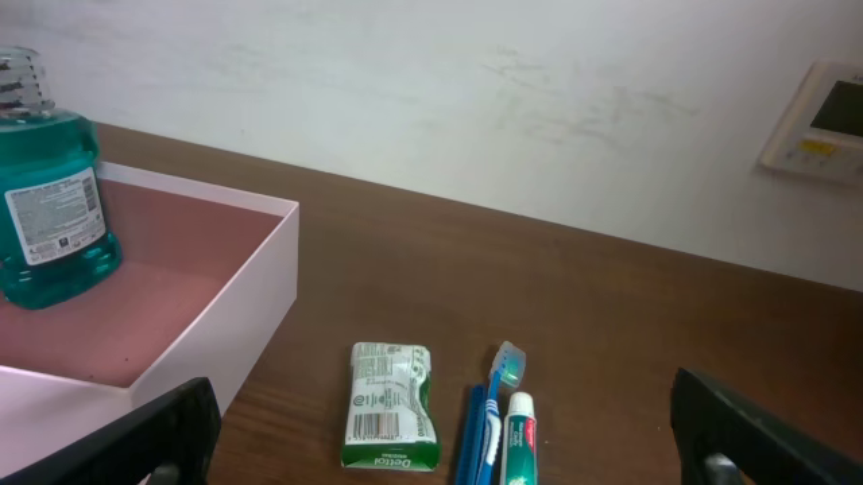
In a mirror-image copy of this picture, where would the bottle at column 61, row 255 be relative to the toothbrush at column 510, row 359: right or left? right
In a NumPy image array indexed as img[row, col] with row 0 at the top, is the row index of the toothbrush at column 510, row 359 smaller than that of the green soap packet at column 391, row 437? yes
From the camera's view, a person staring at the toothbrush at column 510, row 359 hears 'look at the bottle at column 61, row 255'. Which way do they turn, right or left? left
